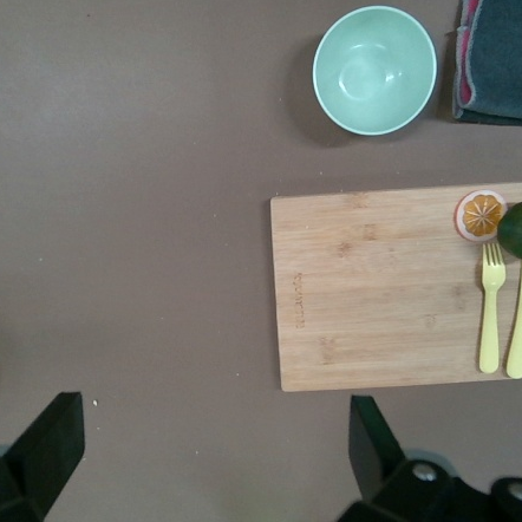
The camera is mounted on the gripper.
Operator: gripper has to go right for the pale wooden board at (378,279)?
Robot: Yes
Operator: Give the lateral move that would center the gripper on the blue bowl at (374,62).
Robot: Around 14.3 centimeters to the right.
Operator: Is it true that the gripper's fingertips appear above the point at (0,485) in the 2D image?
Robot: Yes.
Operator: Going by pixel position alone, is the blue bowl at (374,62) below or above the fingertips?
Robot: In the shot, the blue bowl at (374,62) is above the fingertips.
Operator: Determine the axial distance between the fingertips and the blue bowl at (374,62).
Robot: Still 33.4 centimeters.
